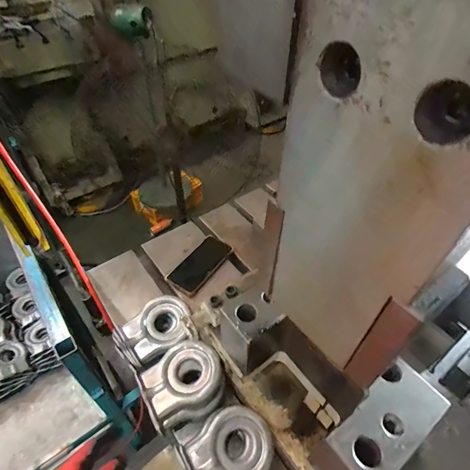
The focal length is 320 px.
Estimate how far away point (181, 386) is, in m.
0.480
